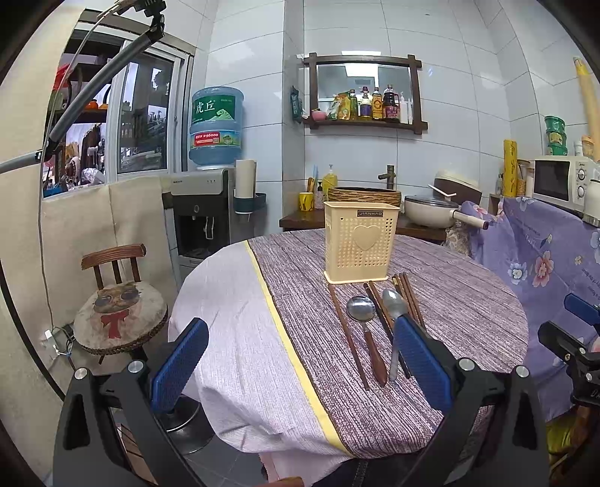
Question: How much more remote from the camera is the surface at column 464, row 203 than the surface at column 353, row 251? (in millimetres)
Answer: 457 mm

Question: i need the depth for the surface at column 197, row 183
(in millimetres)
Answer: 887 mm

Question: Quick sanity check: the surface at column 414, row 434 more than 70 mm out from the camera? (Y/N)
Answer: Y

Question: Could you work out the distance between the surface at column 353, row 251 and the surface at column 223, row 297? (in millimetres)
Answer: 255 mm

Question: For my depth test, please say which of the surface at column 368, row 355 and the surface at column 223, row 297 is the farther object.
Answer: The surface at column 223, row 297

